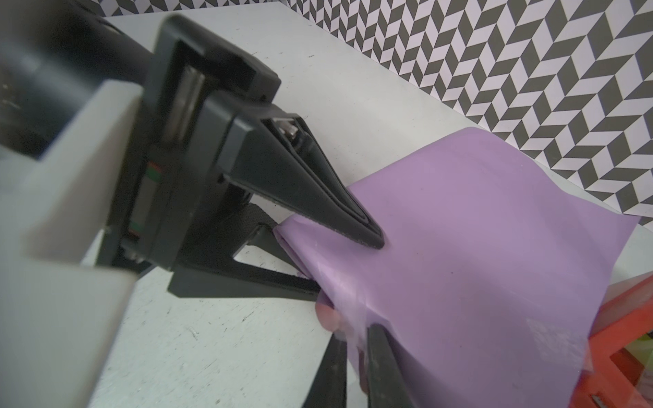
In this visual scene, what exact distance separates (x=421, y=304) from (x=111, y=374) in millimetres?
184

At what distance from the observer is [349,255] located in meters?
0.113

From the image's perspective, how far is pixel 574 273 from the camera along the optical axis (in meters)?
0.142

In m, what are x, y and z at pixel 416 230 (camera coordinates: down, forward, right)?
(0.015, 0.138, 0.054)

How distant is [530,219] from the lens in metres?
0.162

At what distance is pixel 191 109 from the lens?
0.068 meters

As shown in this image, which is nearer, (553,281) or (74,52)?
(74,52)

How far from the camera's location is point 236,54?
78 millimetres

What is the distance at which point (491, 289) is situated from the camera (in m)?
0.123

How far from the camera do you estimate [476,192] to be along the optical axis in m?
0.168

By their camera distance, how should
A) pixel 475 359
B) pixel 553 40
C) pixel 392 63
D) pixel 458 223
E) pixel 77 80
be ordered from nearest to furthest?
pixel 77 80, pixel 475 359, pixel 458 223, pixel 553 40, pixel 392 63

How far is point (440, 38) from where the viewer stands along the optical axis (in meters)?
0.391

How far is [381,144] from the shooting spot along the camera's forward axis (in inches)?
12.27

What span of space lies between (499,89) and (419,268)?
401mm

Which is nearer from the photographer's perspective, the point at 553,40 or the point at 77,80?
the point at 77,80

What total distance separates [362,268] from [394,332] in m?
0.028

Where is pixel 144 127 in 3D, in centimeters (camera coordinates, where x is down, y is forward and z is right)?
(-2.0, 6.6, -5.1)

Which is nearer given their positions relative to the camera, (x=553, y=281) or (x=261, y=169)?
(x=261, y=169)

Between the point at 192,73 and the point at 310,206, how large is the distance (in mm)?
54

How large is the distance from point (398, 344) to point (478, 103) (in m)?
0.447

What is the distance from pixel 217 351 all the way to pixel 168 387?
0.029m

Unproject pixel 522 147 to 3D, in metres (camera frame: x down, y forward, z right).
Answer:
(-0.091, 0.388, 0.335)

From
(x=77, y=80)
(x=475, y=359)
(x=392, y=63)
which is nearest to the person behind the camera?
(x=77, y=80)
